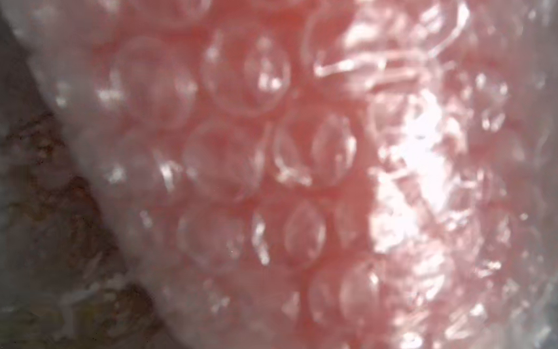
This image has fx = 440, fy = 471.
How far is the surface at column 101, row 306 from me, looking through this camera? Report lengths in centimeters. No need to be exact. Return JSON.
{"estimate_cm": 10}
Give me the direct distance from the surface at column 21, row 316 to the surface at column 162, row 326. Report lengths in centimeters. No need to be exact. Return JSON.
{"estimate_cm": 3}
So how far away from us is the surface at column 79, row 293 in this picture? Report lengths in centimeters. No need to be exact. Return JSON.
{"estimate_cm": 10}
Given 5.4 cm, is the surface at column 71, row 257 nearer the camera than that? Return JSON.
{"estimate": false}
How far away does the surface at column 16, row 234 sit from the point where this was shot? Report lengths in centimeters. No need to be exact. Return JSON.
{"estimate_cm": 10}
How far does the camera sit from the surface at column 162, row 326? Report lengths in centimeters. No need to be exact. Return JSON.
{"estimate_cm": 11}
